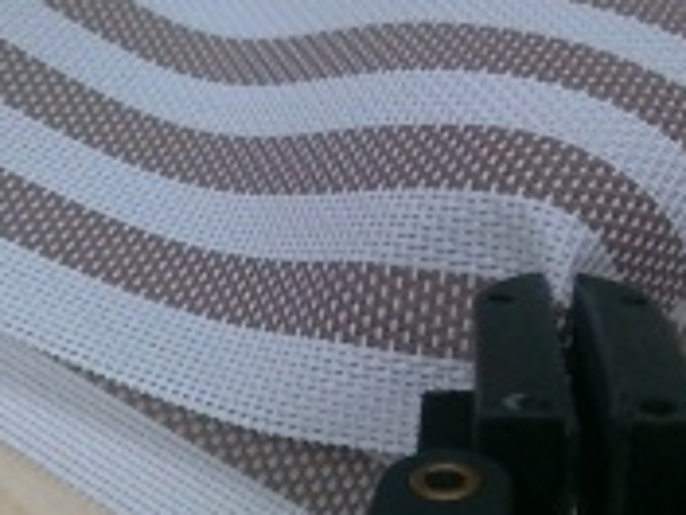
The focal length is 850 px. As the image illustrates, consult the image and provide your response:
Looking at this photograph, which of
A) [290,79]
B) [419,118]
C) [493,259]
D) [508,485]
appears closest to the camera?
[508,485]

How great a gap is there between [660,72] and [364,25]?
5.9 cm

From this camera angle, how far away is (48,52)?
6.79 inches

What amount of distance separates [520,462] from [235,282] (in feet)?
0.214

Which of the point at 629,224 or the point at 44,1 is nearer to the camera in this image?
the point at 629,224

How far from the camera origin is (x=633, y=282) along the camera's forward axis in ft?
0.377

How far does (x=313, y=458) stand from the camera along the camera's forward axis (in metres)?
0.112

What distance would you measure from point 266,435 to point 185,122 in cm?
6.9

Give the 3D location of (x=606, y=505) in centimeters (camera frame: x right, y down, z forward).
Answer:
(2.4, 2.3, 7.4)

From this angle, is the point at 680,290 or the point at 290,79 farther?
the point at 290,79

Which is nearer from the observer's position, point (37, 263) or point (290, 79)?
point (37, 263)

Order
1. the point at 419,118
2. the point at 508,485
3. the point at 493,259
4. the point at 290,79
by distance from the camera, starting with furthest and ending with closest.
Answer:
the point at 290,79
the point at 419,118
the point at 493,259
the point at 508,485

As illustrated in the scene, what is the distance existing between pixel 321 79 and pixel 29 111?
0.171ft

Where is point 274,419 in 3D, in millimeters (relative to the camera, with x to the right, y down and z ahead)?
(-8, 21, 113)

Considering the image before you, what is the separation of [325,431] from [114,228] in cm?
5.4

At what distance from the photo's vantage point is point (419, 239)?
4.54 inches

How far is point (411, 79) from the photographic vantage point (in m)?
0.142

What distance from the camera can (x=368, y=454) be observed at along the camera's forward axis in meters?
0.109

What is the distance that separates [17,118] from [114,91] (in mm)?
18

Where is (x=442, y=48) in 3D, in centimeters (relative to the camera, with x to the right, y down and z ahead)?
(1.7, -3.6, 14.5)

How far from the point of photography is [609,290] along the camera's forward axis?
9.8 centimetres

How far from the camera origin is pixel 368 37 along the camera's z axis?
16.0 cm

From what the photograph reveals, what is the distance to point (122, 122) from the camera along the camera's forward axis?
163mm
